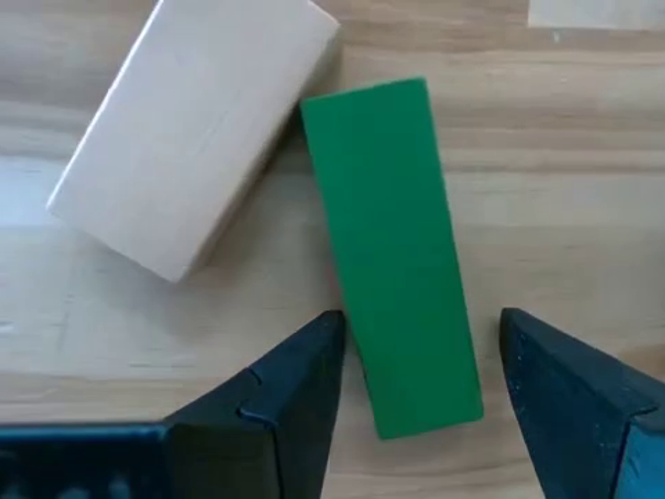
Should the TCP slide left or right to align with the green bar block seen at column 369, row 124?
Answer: Left.
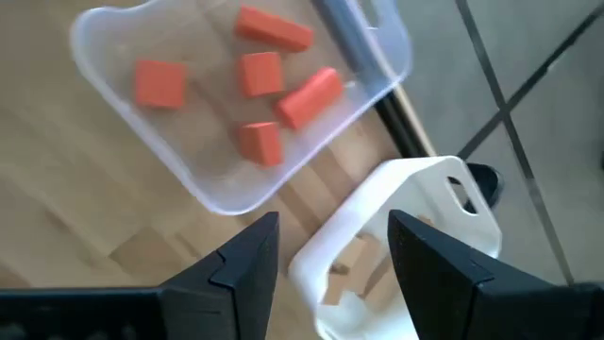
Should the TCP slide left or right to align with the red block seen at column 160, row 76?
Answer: Left.
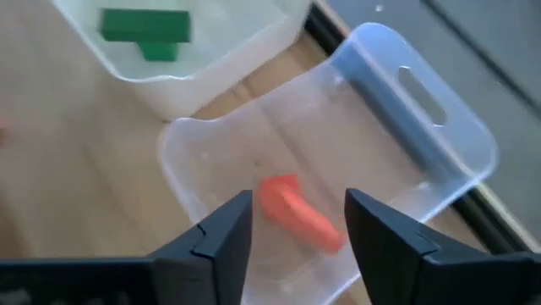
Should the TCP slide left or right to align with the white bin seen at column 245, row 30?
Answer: Left.
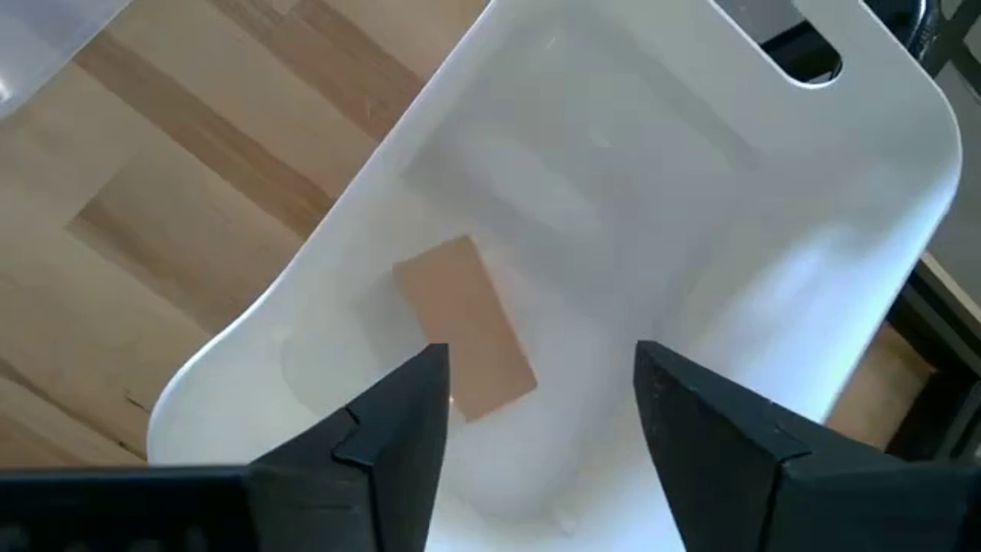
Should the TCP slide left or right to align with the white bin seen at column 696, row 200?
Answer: Right.
